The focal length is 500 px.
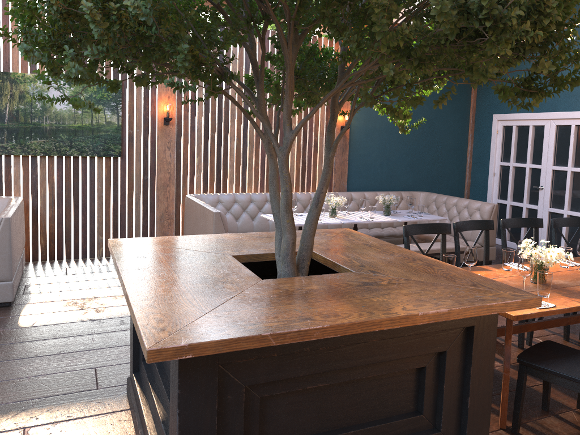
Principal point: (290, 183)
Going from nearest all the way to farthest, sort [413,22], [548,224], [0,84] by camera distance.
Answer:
1. [413,22]
2. [0,84]
3. [548,224]

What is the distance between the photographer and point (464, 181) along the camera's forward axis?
910 cm

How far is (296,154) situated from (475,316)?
564 centimetres

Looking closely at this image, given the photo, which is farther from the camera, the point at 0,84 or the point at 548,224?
the point at 548,224

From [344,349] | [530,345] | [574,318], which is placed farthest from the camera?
[530,345]

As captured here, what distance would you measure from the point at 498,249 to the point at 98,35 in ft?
24.8

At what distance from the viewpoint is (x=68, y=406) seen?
3068mm

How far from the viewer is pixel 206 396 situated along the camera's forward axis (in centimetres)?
183

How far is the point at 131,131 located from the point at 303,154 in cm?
256

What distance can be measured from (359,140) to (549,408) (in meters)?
5.38

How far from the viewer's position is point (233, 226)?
23.0ft

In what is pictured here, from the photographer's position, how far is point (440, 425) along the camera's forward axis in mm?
2371

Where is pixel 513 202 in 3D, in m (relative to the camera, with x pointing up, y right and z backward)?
(-0.31, 3.68, -8.25)

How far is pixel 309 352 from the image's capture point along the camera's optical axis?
6.68ft

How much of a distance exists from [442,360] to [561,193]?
6.16m

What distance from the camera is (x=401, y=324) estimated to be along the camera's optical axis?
2.00 meters

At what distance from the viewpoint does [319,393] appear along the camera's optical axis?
2.17m

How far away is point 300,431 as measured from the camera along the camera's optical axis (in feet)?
7.05

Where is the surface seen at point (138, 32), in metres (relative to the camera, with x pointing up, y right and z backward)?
(0.68, -0.68, -2.25)

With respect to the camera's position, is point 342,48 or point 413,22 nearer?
point 413,22

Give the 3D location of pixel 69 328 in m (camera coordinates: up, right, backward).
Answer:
(-1.23, -1.88, -4.27)

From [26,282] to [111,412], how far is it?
3.08 meters
